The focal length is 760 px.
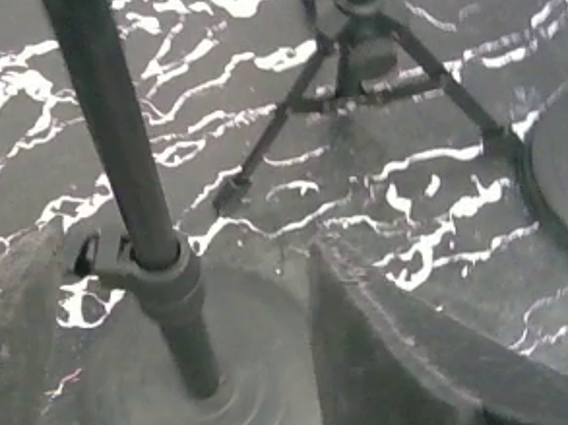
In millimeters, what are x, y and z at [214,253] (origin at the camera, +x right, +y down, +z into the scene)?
(-37, 21, 393)

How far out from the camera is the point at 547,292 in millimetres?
388

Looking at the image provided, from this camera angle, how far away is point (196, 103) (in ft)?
1.416

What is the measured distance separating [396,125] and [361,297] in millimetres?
325

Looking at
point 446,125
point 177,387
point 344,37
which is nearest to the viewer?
point 344,37

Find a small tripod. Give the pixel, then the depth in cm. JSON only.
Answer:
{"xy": [363, 45], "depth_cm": 34.0}

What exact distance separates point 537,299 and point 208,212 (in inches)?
6.58

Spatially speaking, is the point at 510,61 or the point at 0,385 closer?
the point at 0,385

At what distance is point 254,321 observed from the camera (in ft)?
1.242

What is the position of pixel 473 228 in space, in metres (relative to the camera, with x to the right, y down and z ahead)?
(0.095, 0.007, 0.401)

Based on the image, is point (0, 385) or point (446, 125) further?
point (446, 125)

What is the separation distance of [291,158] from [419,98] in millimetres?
81

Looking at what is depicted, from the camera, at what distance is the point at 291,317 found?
1.246ft

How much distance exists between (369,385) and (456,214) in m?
0.310

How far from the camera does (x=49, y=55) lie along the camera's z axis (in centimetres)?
44.5

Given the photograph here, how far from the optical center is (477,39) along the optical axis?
450mm

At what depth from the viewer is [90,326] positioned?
1.236 ft

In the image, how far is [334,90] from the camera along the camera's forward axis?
1.424ft

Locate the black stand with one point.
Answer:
(132, 181)
